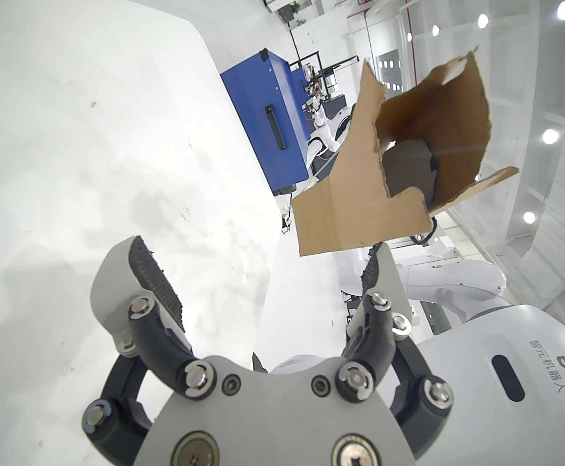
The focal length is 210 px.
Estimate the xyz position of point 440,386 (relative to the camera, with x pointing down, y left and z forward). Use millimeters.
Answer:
(49, -55, 65)

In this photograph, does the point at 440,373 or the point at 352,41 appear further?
the point at 352,41

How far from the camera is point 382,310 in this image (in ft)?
0.264

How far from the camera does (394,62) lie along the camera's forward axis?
5.555m

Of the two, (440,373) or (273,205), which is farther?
(273,205)

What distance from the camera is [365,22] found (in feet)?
17.038

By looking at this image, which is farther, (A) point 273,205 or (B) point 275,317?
(B) point 275,317

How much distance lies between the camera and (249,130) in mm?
684

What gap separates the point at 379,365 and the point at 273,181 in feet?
2.490

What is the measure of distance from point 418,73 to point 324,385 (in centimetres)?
830.0

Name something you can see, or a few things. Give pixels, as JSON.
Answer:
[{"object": "carton", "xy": [380, 176]}]

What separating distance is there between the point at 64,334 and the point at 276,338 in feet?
7.623

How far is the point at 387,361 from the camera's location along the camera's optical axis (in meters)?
0.066

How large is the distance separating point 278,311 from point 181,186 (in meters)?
2.327

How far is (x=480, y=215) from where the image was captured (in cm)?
528.6

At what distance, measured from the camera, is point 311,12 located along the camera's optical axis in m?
5.282

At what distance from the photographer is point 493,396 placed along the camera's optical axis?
0.914 ft

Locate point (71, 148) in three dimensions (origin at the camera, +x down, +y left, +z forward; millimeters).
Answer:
(-89, 201, 194)
